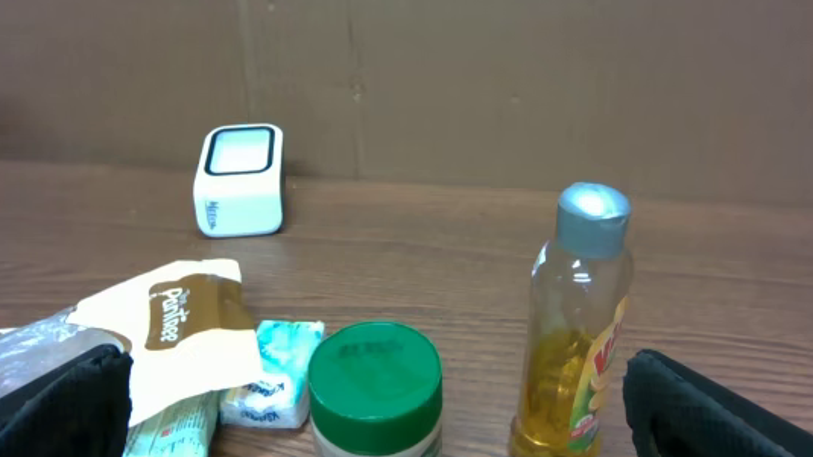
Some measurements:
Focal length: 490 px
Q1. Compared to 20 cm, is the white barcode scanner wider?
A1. no

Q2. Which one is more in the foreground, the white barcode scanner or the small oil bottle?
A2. the small oil bottle

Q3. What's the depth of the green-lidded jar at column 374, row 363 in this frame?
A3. 24 cm

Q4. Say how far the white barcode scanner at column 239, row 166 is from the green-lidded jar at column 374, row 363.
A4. 35 cm

